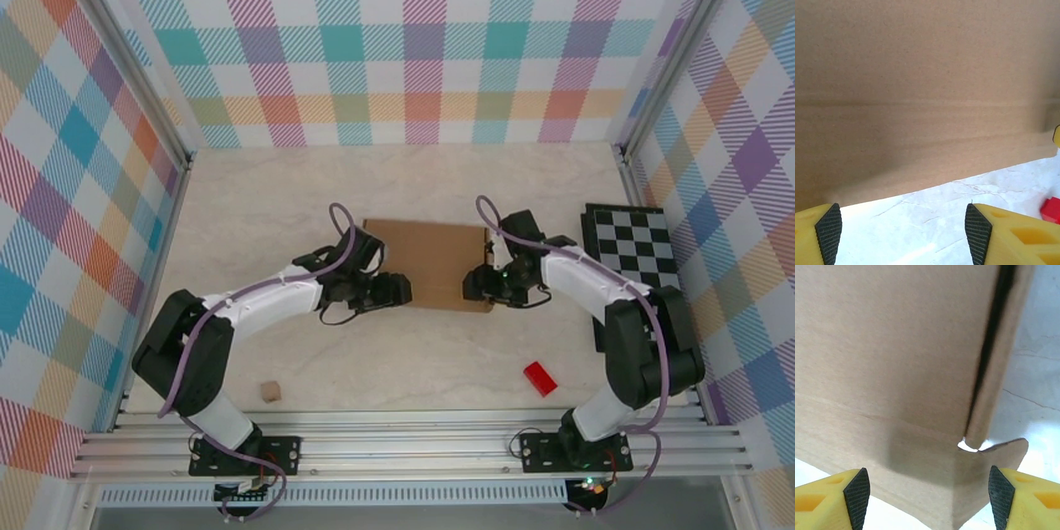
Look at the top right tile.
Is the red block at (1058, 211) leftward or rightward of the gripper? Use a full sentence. For alignment with the red block at (1058, 211), the direction of travel is right.
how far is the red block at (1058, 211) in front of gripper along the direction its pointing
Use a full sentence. The fingertips would draw even with the red block at (1058, 211) after a forward move of 14.5 centimeters.
